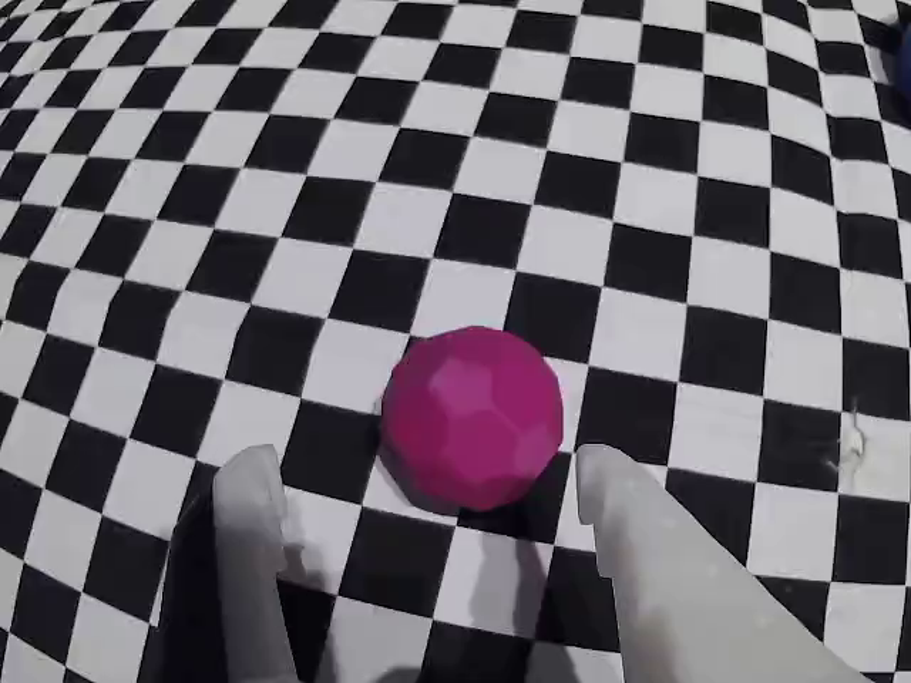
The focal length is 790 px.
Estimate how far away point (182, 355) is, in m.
0.173
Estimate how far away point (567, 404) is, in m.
0.166
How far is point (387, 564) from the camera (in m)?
0.151
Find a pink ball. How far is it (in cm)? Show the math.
Location: (473, 406)
Edges: (472, 327), (472, 508)
Apparent size = 508 - 327 = 181 px
Actual size: about 3.3 cm
Distance from the camera = focal length * actual size / apparent size = 790 * 3.3 / 181 = 14.4 cm
